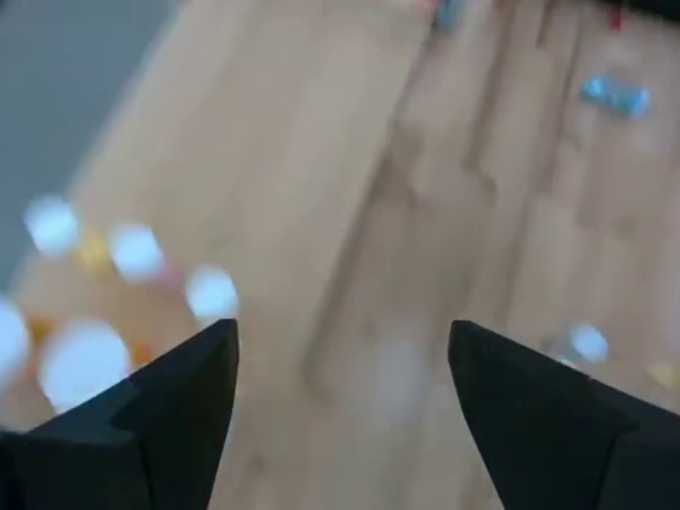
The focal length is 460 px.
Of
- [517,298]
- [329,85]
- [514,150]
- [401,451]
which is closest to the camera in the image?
[329,85]

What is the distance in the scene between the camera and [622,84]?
0.559 meters

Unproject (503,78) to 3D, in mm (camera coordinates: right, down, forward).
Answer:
(188, -204, 545)

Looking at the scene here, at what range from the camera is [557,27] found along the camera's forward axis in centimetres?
57.1

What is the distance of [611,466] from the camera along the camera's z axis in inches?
2.37

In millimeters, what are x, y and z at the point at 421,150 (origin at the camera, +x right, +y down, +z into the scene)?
(88, -114, 510)

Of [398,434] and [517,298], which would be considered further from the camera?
[517,298]

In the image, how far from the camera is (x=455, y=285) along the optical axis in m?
0.474

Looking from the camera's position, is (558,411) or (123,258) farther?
(123,258)

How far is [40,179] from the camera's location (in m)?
1.299

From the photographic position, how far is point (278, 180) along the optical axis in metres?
0.328

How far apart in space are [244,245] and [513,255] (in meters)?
0.302

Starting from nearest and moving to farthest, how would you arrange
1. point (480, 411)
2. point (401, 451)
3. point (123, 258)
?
point (480, 411) < point (123, 258) < point (401, 451)

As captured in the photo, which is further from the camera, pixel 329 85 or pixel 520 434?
pixel 329 85

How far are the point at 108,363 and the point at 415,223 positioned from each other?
0.340 m

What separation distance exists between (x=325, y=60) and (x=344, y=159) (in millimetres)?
86

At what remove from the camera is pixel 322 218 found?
0.324m

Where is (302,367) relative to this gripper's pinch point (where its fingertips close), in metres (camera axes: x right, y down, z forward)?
(-0.038, 0.088, 0.326)

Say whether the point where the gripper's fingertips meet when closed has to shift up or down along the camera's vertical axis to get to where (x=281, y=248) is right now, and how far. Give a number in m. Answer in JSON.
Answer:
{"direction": "up", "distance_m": 0.024}

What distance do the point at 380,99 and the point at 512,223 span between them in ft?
0.739

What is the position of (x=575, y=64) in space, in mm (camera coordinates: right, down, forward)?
(276, -224, 560)

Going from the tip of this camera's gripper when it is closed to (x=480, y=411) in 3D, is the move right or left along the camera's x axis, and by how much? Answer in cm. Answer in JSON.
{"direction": "right", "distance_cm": 2.7}

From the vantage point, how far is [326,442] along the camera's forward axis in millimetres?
421

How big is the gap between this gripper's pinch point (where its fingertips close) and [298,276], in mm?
204

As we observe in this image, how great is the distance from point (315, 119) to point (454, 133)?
230 mm

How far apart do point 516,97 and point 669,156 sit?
181mm

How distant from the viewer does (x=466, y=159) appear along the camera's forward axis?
51.3cm
